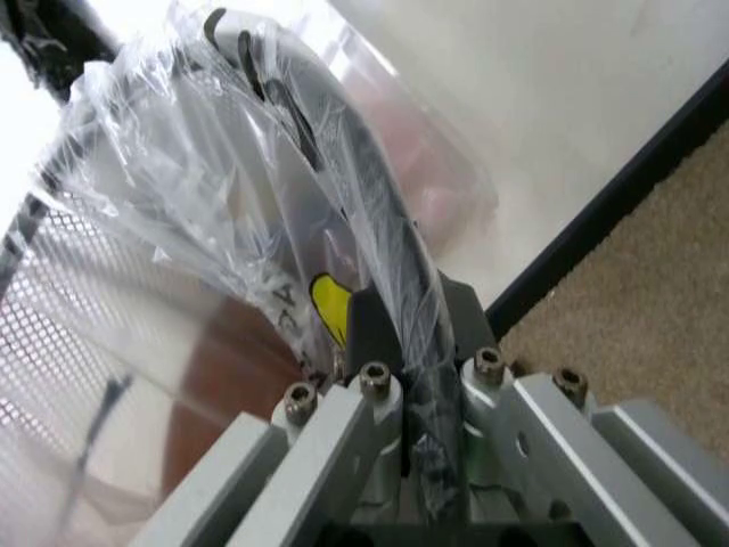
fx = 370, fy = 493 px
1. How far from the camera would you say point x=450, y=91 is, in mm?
Around 369 mm.
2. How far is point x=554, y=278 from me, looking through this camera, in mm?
I'd estimate 498 mm.
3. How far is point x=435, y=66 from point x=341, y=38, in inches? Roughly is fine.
Around 5 in, point to point.
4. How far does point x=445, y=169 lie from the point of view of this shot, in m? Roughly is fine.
I'd estimate 0.33 m.
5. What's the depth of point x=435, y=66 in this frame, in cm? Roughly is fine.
The depth is 36 cm.
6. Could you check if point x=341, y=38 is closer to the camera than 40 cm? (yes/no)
Yes
